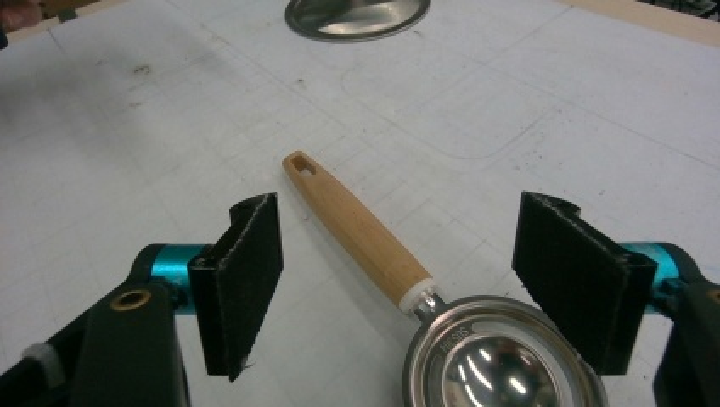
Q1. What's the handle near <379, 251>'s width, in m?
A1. about 0.021 m

